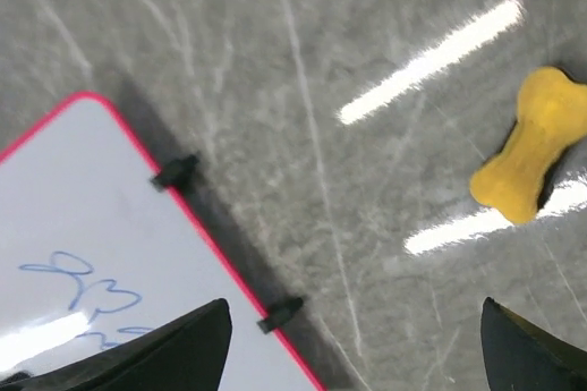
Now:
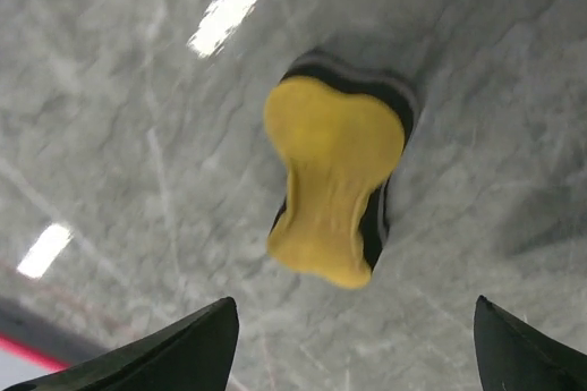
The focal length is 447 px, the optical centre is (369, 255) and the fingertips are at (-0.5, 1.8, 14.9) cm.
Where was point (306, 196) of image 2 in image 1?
[519, 144]
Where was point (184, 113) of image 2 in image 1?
[453, 85]
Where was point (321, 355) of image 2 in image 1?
[445, 305]
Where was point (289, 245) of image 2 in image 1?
[489, 179]
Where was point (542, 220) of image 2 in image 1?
out of view
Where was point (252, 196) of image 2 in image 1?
[465, 152]
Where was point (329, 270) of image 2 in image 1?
[506, 206]
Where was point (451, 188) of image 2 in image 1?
out of view
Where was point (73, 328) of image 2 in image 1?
[254, 240]
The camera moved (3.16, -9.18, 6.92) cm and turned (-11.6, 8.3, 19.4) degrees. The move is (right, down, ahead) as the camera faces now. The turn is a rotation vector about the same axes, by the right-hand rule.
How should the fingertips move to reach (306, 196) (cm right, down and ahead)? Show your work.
Same point in image 1: (519, 144)
Lens distortion: small
Corrected for the turn = (519, 144) rotated by (11.6, -8.3, -19.4) degrees = (398, 12)
Shift in y = 12 − 196 = -184 px
Pixels from centre = 12 − 255 = -243 px
Depth = (focal length × move down − pixels from centre × move ahead) / shift = (447 × (-9.18) − (-243) × 6.92) / (-184) = (-4103.46 − (-1681.56)) / (-184) = -2421.9 / (-184) = 13.2 cm
Right of the camera = (x − centre x) × depth / focal length = (306 − 369) × 13.2 / 447 = -1.9 cm
Down from the camera = (y − centre y) × depth / focal length = (196 − 255) × 13.2 / 447 = -1.7 cm
Offset = (right, down, depth) − fingertips = (-1.9, -1.7, 13.2) − (-0.5, 1.8, 14.9) = (-1.4, -3.5, -1.7) cm
Between the fingers? no
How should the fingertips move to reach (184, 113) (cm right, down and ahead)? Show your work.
Same point in image 1: (453, 85)
Lens distortion: small
Corrected for the turn = (453, 85) rotated by (11.6, -8.3, -19.4) degrees = (310, -35)
Shift in y = -35 − 113 = -148 px
Pixels from centre = -35 − 255 = -290 px
Depth = (focal length × move down − pixels from centre × move ahead) / shift = (447 × (-9.18) − (-290) × 6.92) / (-148) = (-4103.46 − (-2006.8)) / (-148) = -2096.66 / (-148) = 14.2 cm
Right of the camera = (x − centre x) × depth / focal length = (184 − 369) × 14.2 / 447 = -5.9 cm
Down from the camera = (y − centre y) × depth / focal length = (113 − 255) × 14.2 / 447 = -4.5 cm
Offset = (right, down, depth) − fingertips = (-5.9, -4.5, 14.2) − (-0.5, 1.8, 14.9) = (-5.4, -6.3, -0.7) cm
Between the fingers? no
